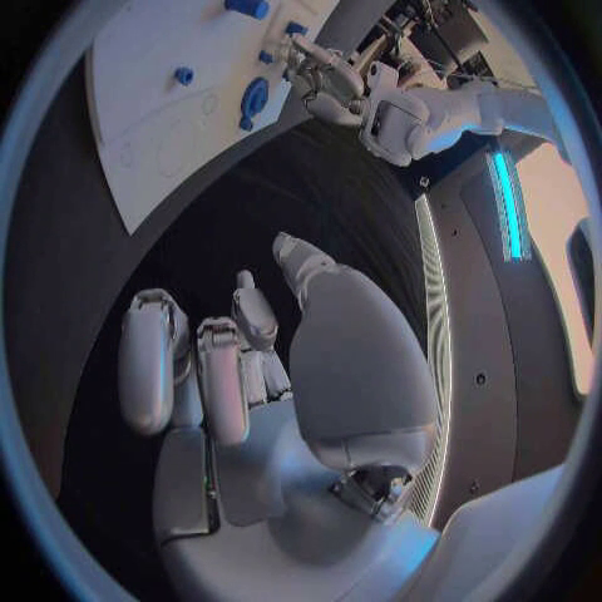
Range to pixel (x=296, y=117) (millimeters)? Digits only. 440
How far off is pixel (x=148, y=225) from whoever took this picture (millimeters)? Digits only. 178
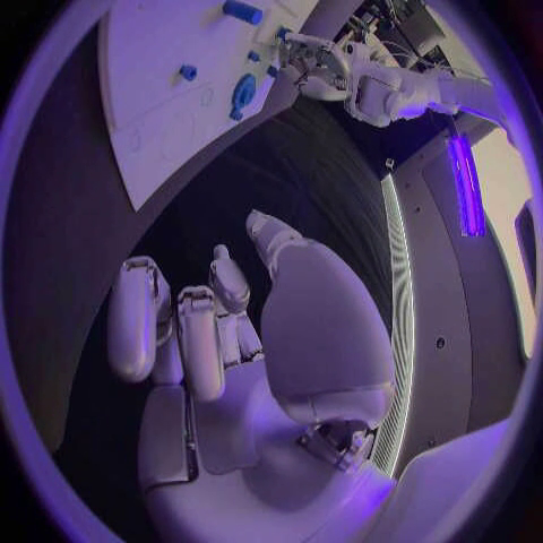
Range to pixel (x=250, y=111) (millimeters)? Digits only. 301
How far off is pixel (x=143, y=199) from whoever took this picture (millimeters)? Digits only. 164
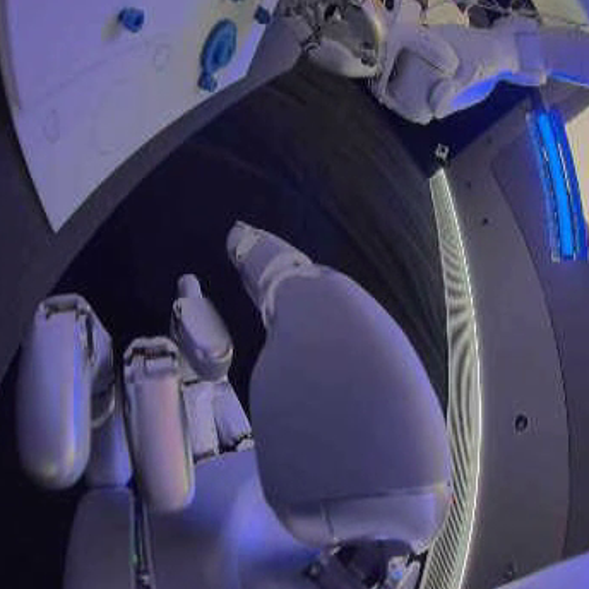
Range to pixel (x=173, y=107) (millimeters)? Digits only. 223
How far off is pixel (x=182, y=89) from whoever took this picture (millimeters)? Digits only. 217
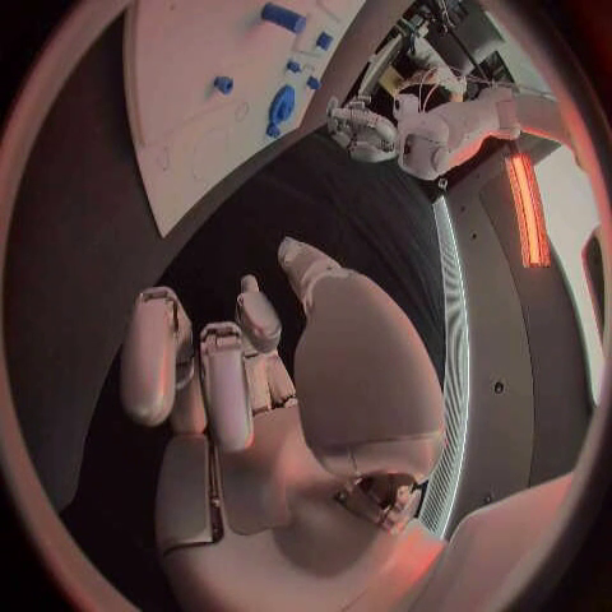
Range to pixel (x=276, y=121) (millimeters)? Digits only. 226
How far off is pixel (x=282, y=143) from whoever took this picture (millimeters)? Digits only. 356
